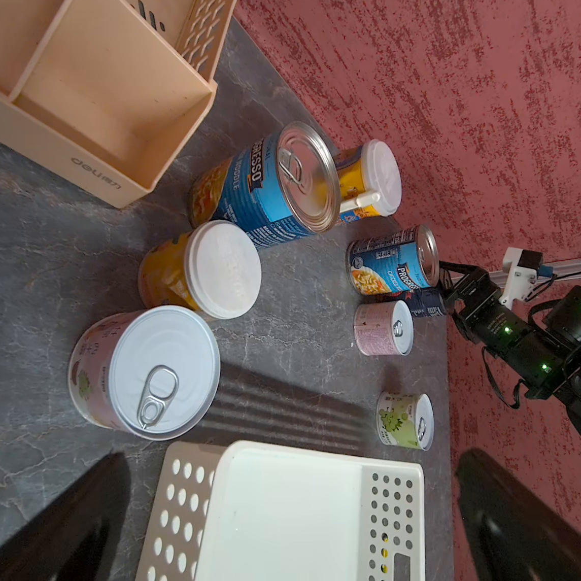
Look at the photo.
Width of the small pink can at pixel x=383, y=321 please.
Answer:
3.7 inches
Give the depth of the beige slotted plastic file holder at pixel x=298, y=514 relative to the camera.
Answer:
14.3 inches
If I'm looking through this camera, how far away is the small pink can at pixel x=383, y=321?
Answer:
19.3 inches
